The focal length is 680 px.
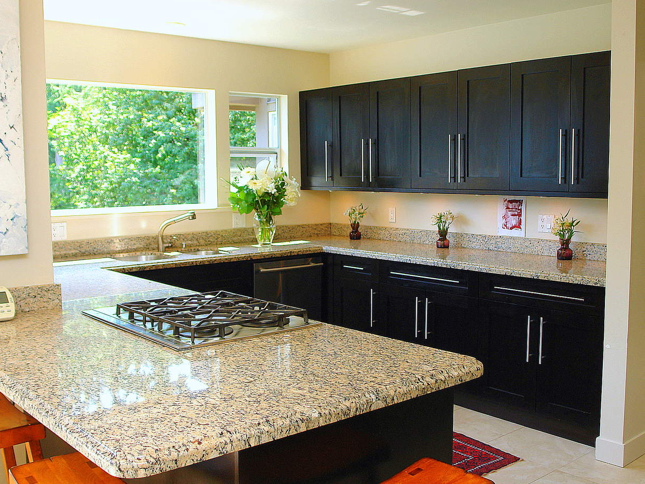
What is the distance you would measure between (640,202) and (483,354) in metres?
1.22

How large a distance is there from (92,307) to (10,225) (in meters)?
0.42

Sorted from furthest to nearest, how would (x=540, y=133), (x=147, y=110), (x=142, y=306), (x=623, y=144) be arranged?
(x=147, y=110) > (x=540, y=133) > (x=623, y=144) > (x=142, y=306)

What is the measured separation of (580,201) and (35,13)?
3120 millimetres

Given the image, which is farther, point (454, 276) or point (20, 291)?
point (454, 276)

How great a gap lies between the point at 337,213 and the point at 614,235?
273 centimetres

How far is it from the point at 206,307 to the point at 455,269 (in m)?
2.00

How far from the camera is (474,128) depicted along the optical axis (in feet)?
13.7

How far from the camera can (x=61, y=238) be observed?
424 centimetres

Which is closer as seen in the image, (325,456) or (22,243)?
(325,456)

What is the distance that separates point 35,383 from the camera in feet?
5.45

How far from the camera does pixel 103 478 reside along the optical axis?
164 cm

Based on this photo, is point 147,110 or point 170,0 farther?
point 147,110

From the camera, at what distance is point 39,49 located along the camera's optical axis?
2494mm

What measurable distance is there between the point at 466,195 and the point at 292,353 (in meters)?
2.96

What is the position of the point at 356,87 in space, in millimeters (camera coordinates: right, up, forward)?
(241, 1101, 4885)

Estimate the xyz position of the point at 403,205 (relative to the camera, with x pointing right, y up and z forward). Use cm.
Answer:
(61, 28, 513)

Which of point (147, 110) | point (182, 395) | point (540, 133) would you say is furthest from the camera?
point (147, 110)

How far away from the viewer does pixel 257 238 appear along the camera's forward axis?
4.87 meters

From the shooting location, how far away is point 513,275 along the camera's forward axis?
370 cm

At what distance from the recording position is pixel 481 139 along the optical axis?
4.14 m

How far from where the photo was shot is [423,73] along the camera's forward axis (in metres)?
4.87

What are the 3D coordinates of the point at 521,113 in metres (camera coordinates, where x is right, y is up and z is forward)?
(1.14, 0.74, 3.91)
